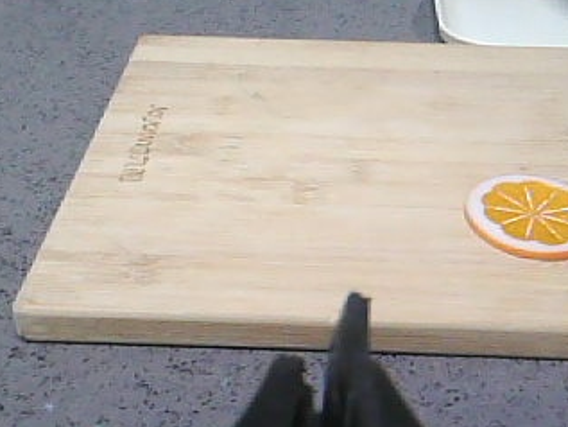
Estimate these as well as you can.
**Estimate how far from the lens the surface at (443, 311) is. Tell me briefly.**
12.9 inches from the camera.

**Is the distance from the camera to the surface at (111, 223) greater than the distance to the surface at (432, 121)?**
no

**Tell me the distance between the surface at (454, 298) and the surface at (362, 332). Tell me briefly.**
8.5 inches

